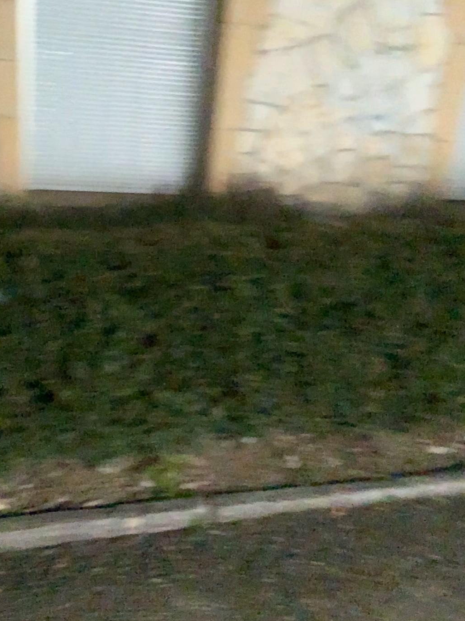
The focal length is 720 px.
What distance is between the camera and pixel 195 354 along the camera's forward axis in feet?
6.59

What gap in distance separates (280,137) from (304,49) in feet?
2.01

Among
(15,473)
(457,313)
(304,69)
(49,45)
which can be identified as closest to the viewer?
(15,473)

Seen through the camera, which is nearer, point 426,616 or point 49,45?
point 426,616

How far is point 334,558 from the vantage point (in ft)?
6.73

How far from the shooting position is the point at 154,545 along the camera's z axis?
79.6 inches

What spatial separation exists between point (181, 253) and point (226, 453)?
29.2 inches

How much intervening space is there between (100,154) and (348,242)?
3033 millimetres

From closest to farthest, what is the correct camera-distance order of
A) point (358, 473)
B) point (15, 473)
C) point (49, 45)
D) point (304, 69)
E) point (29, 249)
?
1. point (29, 249)
2. point (15, 473)
3. point (358, 473)
4. point (49, 45)
5. point (304, 69)

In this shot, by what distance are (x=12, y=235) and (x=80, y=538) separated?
0.85 meters

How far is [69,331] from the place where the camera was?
1872mm

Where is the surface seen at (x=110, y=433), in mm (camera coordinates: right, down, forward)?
(-349, 350, 2055)

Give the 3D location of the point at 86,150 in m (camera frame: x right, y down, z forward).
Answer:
(-0.98, -1.07, 4.76)

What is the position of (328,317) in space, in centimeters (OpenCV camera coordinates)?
(28, 2, 211)

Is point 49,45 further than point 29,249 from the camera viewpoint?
Yes

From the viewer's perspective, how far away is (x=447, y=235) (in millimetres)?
2303

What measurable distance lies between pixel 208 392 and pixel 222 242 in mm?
428

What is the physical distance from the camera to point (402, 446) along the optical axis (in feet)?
8.25

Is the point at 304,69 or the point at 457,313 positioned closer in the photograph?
the point at 457,313

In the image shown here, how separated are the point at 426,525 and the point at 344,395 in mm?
460

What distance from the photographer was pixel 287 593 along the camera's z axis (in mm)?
1922

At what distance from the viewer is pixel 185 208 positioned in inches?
145

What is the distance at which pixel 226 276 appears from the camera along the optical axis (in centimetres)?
196
